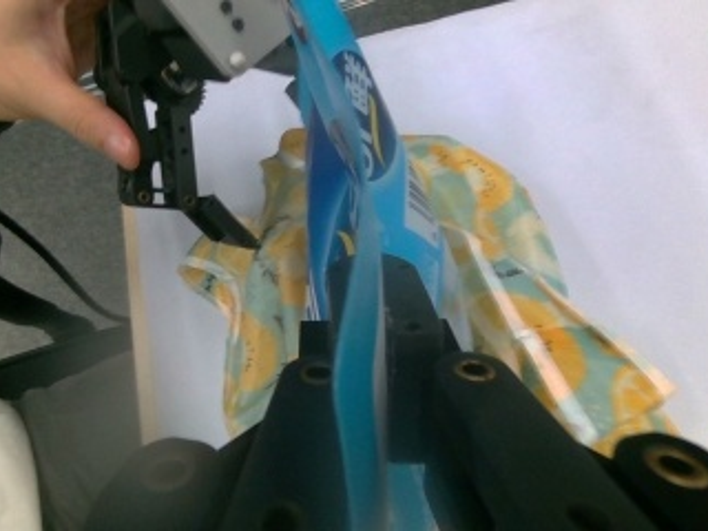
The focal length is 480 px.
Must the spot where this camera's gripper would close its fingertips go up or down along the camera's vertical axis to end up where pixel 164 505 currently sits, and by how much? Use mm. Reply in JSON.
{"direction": "down", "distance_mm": 20}

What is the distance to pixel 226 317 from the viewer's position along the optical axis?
37.1cm

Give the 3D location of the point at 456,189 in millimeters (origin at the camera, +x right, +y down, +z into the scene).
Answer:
(64, -48, 305)

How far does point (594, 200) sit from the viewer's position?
1.198 ft

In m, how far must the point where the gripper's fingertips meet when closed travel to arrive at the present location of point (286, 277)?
0.166

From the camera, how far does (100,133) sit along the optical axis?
0.203 metres

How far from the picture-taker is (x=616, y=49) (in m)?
0.394

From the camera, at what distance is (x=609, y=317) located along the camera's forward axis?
1.129 ft

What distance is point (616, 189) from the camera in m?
0.365

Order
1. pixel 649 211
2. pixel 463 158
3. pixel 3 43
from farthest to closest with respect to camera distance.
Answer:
pixel 649 211 → pixel 463 158 → pixel 3 43

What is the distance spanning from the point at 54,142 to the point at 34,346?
0.543 metres

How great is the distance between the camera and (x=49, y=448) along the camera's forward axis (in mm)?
453

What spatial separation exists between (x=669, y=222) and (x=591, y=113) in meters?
0.099

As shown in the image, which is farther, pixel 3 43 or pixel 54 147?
pixel 54 147

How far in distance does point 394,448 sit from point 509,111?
1.188 ft

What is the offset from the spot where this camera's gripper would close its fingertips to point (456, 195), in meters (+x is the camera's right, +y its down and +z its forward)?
(0.062, -0.050, 0.190)

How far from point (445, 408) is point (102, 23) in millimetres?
228

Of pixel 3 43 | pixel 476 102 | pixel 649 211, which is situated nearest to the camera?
pixel 3 43

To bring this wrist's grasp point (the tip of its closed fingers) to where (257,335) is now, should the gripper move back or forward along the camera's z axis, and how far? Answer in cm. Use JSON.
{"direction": "forward", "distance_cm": 16.1}

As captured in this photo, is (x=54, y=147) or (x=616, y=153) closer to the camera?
(x=616, y=153)

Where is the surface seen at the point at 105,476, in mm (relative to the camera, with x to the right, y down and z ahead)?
(-240, 204, 447)

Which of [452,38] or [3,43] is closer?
[3,43]

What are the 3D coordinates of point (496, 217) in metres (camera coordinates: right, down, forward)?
(0.088, -0.029, 0.303)

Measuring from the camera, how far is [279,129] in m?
0.405

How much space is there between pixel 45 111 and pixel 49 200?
3.935ft

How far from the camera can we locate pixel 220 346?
0.368 metres

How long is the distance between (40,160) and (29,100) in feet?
4.144
